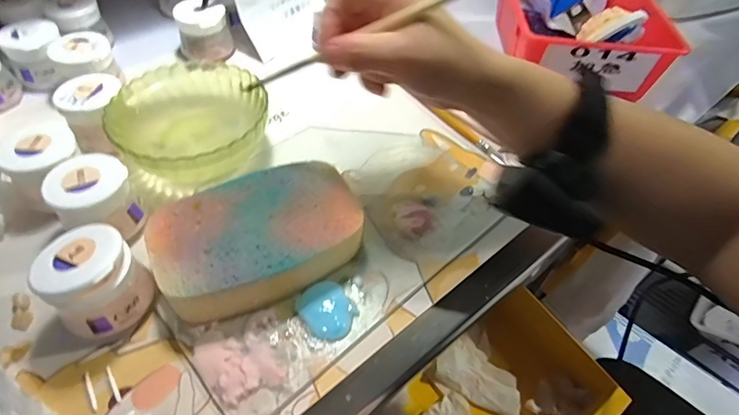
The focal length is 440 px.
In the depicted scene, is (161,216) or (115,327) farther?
(161,216)

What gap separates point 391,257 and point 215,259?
0.121 m

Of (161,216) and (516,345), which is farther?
(516,345)

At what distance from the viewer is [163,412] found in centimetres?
25.1

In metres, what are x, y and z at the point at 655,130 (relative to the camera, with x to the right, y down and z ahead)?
(0.182, -0.049, 0.282)

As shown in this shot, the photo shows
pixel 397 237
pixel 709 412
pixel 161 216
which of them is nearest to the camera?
pixel 161 216

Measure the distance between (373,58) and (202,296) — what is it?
6.76 inches

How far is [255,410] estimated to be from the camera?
251 mm

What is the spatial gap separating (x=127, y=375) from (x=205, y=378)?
4.7 centimetres

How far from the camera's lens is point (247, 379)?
258 millimetres

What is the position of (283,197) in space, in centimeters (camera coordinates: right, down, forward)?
(-6.0, -0.7, 30.8)

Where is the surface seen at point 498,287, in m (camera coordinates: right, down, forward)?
(0.094, 0.059, 0.324)

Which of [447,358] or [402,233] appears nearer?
[402,233]

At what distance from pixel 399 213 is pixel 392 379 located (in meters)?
0.123

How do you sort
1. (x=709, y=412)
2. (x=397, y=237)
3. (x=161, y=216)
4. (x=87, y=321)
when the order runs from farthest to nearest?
(x=709, y=412) > (x=397, y=237) > (x=161, y=216) > (x=87, y=321)

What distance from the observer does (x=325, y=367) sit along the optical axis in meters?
0.269

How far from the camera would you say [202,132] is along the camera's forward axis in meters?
0.380

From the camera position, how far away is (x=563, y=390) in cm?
46.1

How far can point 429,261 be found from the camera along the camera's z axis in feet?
1.053

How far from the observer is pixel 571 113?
10.68 inches

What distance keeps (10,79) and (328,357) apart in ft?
1.359

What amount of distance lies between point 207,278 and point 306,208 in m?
0.078

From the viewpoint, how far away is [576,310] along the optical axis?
2.031 ft
